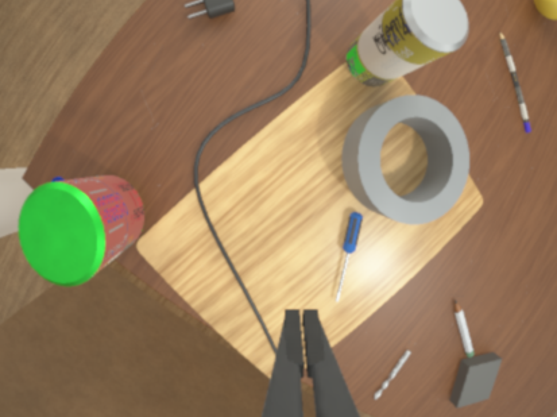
the pencil at (463, 329) less than 30 inches from the end effector fingertips
Answer: Yes
Would the screwdriver at (349, 242) remain out ahead of the end effector after it moves 10 inches forward?
Answer: No
How far must you still advance to be level with the roll of tape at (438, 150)? Reply in plain English.
Answer: Roughly 7.7 inches.
